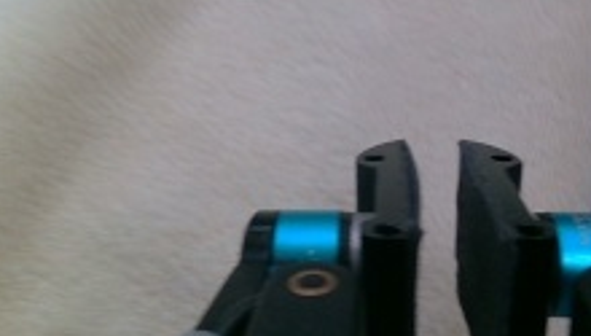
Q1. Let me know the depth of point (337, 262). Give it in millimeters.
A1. about 81mm

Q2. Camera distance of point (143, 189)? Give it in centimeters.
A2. about 16.1cm

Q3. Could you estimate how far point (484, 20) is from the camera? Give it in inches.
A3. about 7.9in

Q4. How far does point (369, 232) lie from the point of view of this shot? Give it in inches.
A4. about 3.1in

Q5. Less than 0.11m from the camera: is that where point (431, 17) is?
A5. no

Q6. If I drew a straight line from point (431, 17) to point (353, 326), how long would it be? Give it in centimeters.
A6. about 15.9cm

